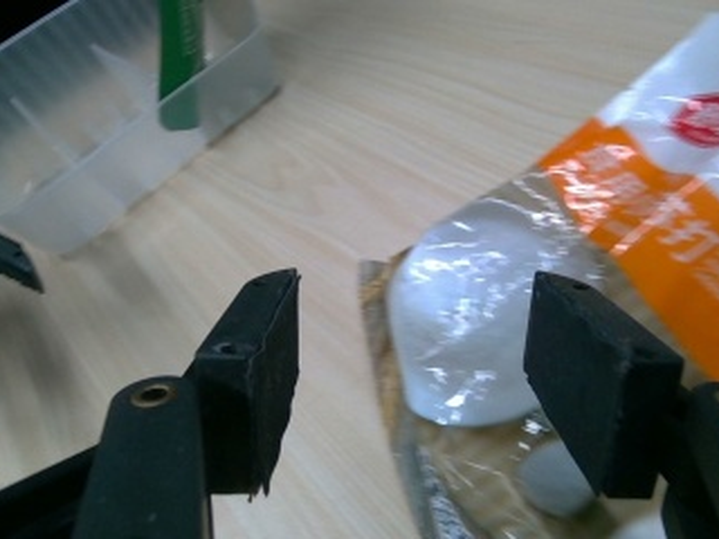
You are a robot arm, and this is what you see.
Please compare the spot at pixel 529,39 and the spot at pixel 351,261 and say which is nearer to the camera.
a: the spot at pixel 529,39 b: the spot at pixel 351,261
b

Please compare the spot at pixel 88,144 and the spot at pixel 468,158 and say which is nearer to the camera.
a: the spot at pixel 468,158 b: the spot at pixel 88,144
a

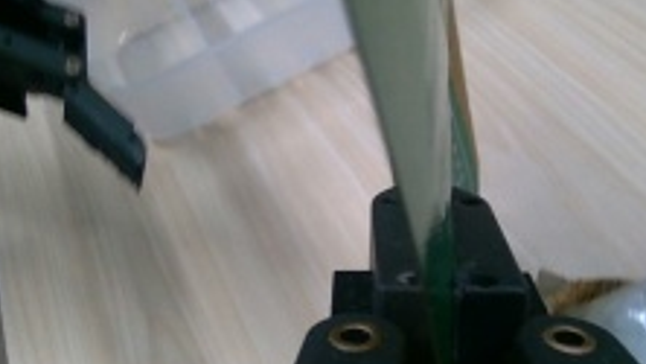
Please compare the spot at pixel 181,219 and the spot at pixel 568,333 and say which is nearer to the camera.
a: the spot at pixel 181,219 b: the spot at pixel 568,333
b

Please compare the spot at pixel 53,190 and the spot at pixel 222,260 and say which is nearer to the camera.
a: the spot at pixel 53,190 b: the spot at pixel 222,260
b

